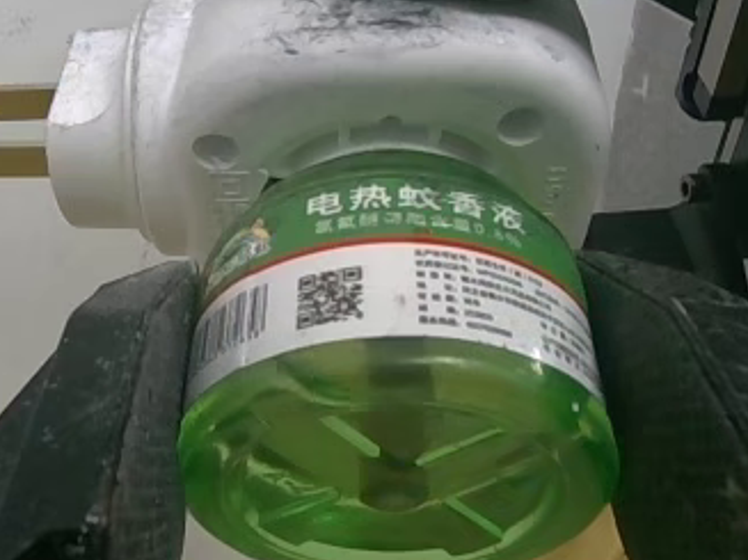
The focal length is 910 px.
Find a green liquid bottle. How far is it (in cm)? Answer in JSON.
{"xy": [396, 412], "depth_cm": 7.5}
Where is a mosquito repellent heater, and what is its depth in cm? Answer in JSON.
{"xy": [371, 94], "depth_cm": 9.1}
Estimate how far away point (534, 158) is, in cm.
9.6
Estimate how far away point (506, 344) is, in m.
0.07
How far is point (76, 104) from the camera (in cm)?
10.7
